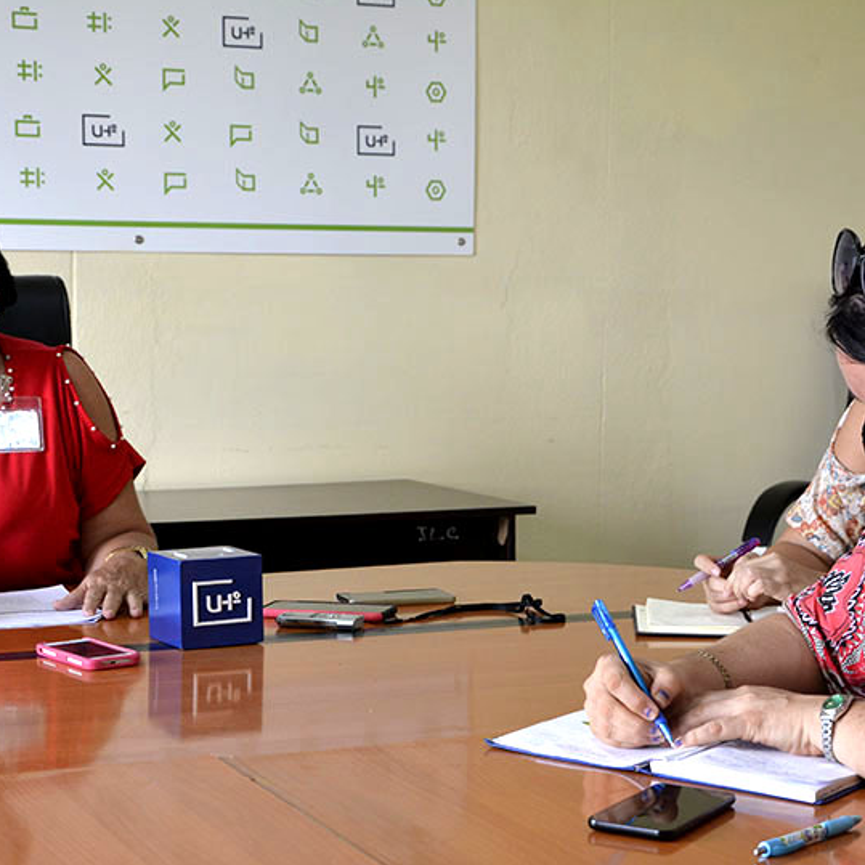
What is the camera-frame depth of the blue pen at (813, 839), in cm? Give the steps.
Opposite edges: (753, 856), (861, 820)
Actual size parallel to the image plane: about 9.6 cm
Size in the image = sqrt((861 - 753)^2 + (856 - 820)^2) = 114 px
Focal length: about 1530 px
Depth = focal length * actual size / size in the image = 1530 * 9.6 / 114 = 128.8 cm
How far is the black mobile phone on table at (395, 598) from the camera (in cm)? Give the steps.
Opposite edges: (339, 601), (454, 595)
Actual size parallel to the image plane: about 18.1 cm
Size in the image = sqrt((454 - 339)^2 + (601 - 595)^2) = 115 px
Depth = focal length * actual size / size in the image = 1530 * 18.1 / 115 = 240.8 cm
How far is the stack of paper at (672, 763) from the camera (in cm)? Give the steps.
Opposite edges: (516, 730), (854, 789)
Actual size parallel to the image plane: about 33.7 cm
Size in the image = sqrt((854 - 516)^2 + (789 - 730)^2) = 343 px
Depth = focal length * actual size / size in the image = 1530 * 33.7 / 343 = 150.3 cm
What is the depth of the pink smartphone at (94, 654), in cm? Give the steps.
Opposite edges: (35, 653), (139, 653)
Actual size parallel to the image plane: about 13.3 cm
Size in the image = 139 - 35 = 104 px
Depth = focal length * actual size / size in the image = 1530 * 13.3 / 104 = 195.7 cm
